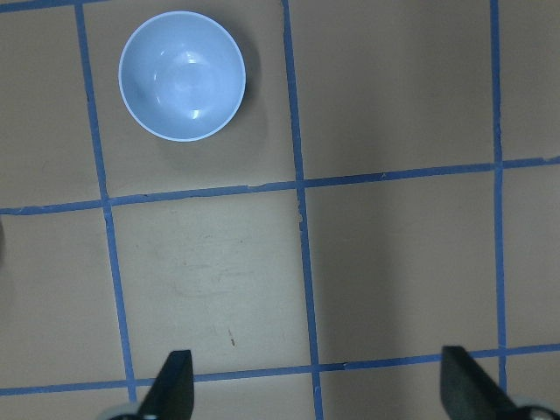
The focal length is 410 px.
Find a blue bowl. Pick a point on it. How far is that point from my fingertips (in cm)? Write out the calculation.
Where the fingertips would meet: at (313, 357), depth ≈ 16.0 cm
Blue bowl: at (182, 75), depth ≈ 47.2 cm
Forward = object depth - fingertip depth = 47.2 - 16.0 = 31.2 cm
Right of the fingertips ≈ -12.9 cm
Down from the fingertips ≈ -21.6 cm
Distance = √(forward² + right² + down²) = √(31.2² + (-12.9)² + (-21.6)²) = 40.1 cm
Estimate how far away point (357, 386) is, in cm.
52.9
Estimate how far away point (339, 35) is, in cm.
47.6
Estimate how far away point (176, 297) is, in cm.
51.8
